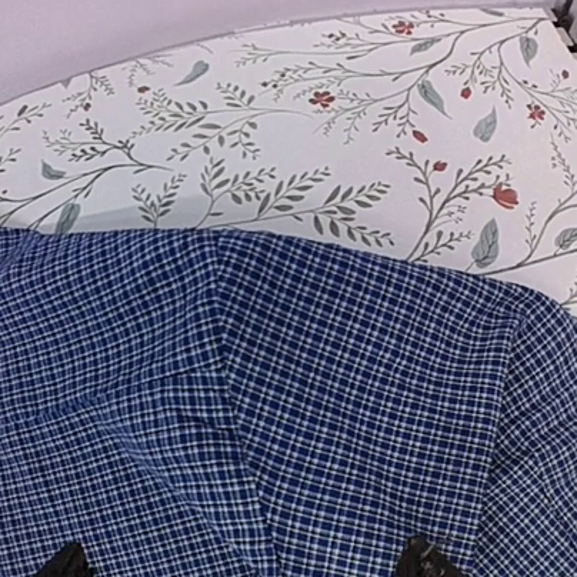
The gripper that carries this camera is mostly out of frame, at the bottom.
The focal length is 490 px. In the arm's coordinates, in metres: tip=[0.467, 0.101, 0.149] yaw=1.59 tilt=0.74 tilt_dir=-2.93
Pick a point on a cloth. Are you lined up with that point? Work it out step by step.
Cloth: at (232, 412)
Spot straight below the gripper: (286, 510)
Gap right in the image ≈ -0.022 m
Gap up in the image ≈ 0.043 m
Image right, in the arm's axes = (cos(yaw), sin(yaw)) = (cos(1.59), sin(1.59)) = (-0.019, 1.000)
Image up, in the arm's axes = (-sin(yaw), cos(yaw)) = (-1.000, -0.019)
Move = gap right × image right + gap up × image up = -0.022 × (-0.019, 1.000) + 0.043 × (-1.000, -0.019) = (-0.043, -0.023) m
Goal = tip + move = (0.467, 0.101) + (-0.043, -0.023) = (0.424, 0.078) m
Length of the move = √((-0.043)² + (-0.023)²) = 0.049 m
Lined up (within 0.02 m)? 0.049 ≥ 0.02, so no
